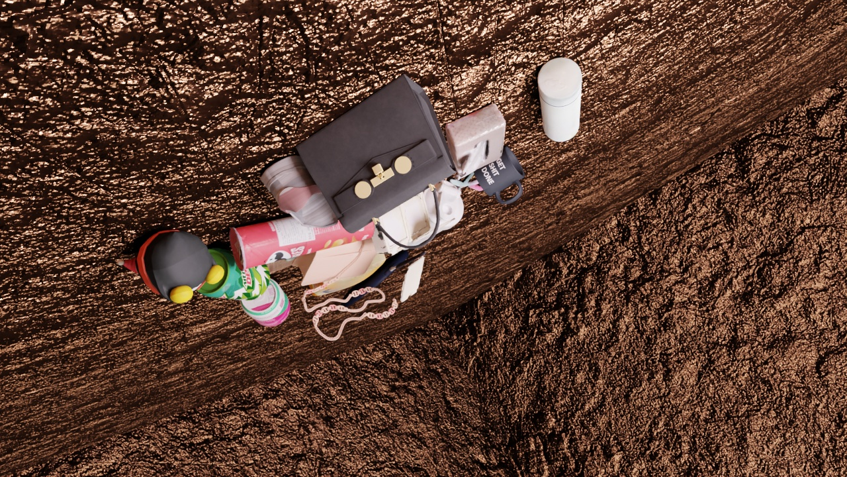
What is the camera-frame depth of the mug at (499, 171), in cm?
121.2
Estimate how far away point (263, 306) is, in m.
1.285
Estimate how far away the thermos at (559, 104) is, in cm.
101.4
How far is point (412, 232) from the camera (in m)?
1.070
